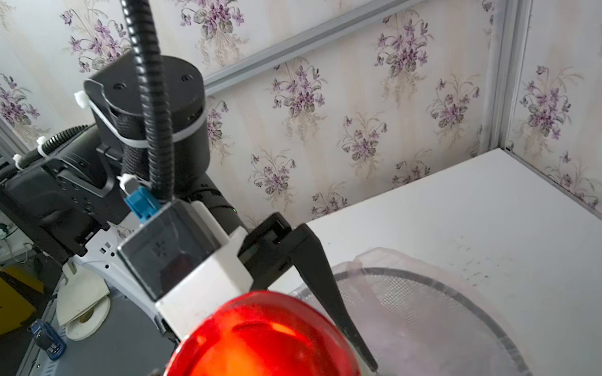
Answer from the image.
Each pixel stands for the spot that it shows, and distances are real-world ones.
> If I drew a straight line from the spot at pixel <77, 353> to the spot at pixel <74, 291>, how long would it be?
0.166 metres.
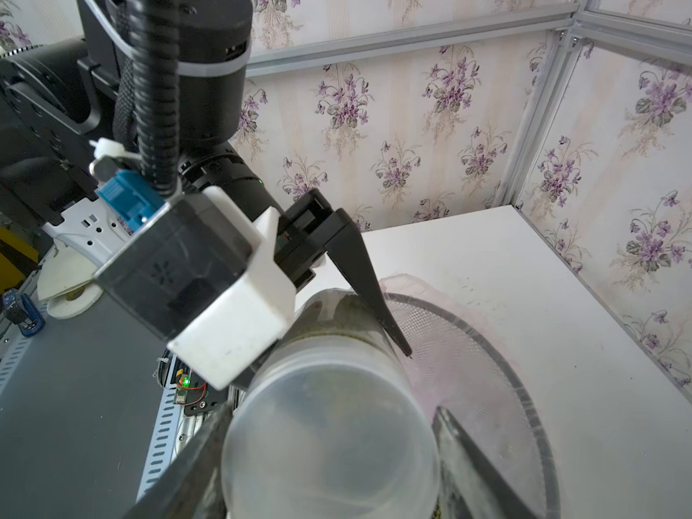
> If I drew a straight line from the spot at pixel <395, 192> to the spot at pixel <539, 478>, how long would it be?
0.644 metres.
